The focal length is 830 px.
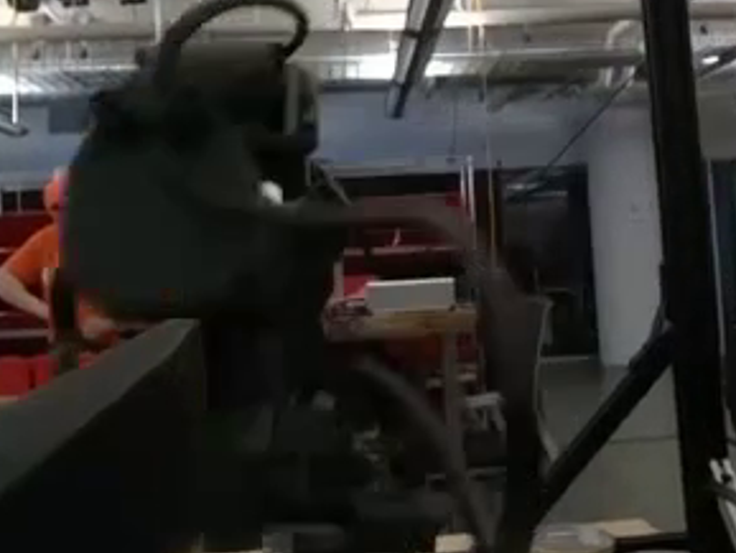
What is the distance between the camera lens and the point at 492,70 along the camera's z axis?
495.0 centimetres

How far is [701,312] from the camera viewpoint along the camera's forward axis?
2.380 ft

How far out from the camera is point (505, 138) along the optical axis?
4884 mm

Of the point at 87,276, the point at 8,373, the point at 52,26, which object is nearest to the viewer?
the point at 87,276

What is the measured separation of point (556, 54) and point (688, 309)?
435.4 cm

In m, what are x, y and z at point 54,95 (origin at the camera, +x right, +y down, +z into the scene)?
(-1.881, -1.095, 5.002)

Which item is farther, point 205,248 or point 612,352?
point 612,352

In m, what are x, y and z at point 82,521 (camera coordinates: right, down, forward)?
(-0.024, 0.021, 0.074)

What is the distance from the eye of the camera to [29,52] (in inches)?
186.21

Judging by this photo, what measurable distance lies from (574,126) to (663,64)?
14.332 feet

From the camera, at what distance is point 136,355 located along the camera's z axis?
91mm

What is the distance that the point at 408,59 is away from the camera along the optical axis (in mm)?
4781

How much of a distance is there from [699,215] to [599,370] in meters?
4.091

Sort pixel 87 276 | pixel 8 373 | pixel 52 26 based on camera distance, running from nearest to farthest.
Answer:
1. pixel 87 276
2. pixel 8 373
3. pixel 52 26

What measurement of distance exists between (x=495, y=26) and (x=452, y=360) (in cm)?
265.4

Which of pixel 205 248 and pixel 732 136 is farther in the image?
pixel 732 136

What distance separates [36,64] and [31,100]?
0.321 meters

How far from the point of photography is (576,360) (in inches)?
183.03

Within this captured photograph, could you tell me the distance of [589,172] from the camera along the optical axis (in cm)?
484.2

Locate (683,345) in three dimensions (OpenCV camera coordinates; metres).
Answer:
(0.286, 0.062, 0.736)

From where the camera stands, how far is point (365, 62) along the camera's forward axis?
490.9 cm

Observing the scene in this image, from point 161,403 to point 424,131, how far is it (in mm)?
4912
